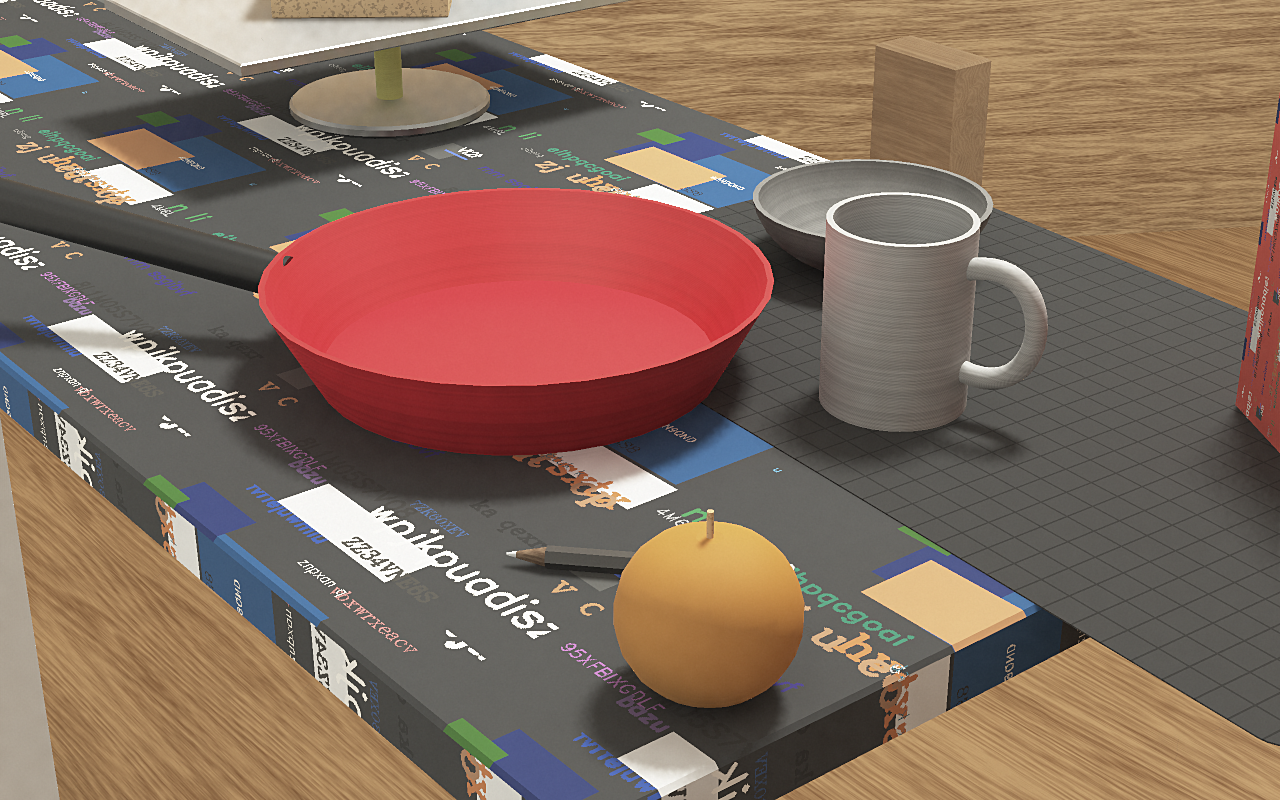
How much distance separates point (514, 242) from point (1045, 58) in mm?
2497

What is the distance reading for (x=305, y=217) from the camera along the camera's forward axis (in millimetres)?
1146

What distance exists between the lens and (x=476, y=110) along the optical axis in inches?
51.18

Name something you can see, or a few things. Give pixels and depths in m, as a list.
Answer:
- mug (911, 312): 0.877 m

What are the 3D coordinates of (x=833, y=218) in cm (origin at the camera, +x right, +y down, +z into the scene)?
(8.6, -8.1, 90.1)

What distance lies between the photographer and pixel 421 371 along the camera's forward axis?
0.950 m

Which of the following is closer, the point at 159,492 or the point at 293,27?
the point at 159,492

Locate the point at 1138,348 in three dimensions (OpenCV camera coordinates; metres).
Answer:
(0.242, -0.025, 0.982)

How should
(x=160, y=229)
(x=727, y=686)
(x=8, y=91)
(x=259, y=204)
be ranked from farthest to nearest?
(x=8, y=91)
(x=259, y=204)
(x=160, y=229)
(x=727, y=686)

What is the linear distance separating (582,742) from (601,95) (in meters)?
0.732

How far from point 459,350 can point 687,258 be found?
0.129 m

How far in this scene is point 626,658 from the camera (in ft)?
2.301

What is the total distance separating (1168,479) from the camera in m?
0.861

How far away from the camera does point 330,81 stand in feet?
4.438

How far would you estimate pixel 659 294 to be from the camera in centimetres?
102.5

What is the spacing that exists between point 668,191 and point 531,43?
83.39 inches

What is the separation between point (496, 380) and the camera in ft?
3.087

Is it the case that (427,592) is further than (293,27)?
No
